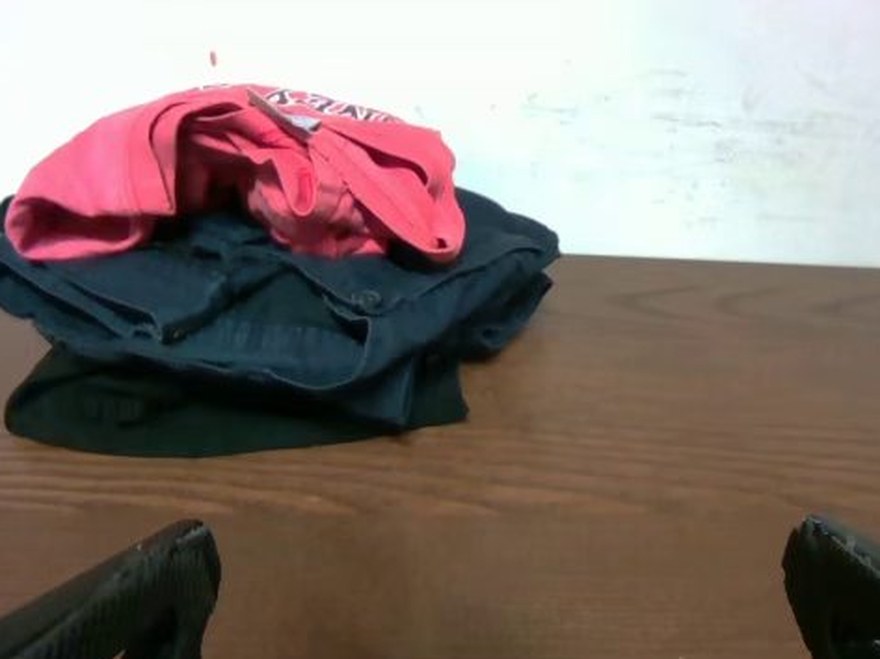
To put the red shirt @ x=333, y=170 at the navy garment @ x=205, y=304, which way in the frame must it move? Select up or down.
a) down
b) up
a
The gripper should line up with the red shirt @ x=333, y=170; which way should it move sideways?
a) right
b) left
b
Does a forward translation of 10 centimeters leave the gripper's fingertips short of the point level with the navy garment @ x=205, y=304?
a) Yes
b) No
a
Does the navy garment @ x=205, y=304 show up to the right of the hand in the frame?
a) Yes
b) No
b
